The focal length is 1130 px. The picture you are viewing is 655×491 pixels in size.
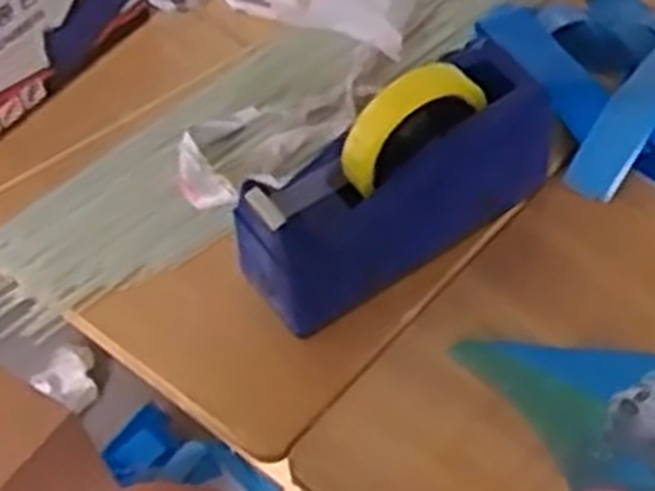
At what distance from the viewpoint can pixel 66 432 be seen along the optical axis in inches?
34.36

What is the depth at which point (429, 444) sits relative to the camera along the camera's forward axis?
0.667 metres

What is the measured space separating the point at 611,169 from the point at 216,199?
26.5 cm

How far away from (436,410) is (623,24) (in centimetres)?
33.3

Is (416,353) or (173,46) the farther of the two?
(173,46)

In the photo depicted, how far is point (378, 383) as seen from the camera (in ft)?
2.283

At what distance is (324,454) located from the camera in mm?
677

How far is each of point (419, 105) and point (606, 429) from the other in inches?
8.83

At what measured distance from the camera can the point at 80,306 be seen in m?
0.748

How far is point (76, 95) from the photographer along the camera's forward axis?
2.836ft

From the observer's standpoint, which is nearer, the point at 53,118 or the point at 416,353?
the point at 416,353

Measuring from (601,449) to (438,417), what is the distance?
0.328 ft

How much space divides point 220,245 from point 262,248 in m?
0.086

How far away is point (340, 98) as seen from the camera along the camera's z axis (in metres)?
0.811

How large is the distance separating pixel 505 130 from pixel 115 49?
32.2cm

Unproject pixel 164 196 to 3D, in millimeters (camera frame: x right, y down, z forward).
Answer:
(-105, -32, 788)

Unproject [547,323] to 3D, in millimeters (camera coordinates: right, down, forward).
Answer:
(147, 52, 748)

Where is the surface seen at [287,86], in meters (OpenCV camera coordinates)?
(-0.026, -0.113, 0.830)

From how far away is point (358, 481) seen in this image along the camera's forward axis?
26.16 inches

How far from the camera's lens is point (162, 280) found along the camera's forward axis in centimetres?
75.6
